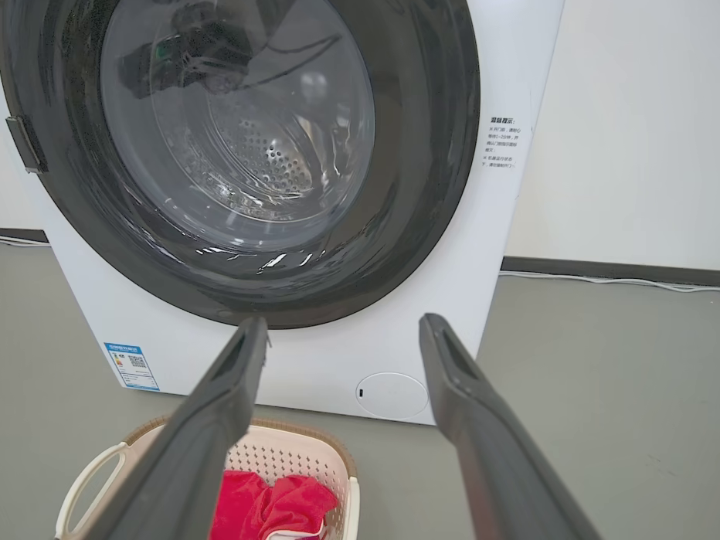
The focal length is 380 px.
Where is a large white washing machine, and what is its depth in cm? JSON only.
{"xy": [270, 131], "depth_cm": 47.3}
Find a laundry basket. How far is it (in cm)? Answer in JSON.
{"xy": [283, 450], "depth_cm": 52.1}
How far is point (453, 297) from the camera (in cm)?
50.9
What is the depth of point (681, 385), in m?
0.775
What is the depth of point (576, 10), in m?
0.817
